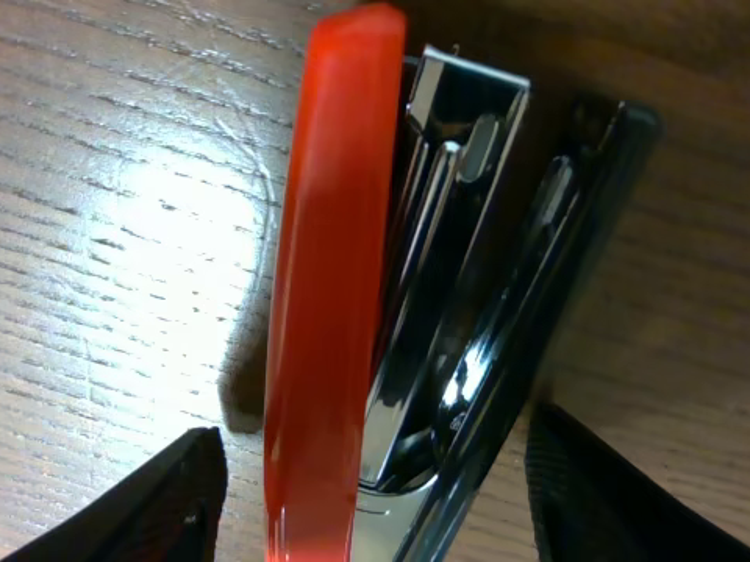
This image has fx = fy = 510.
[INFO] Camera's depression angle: 63 degrees
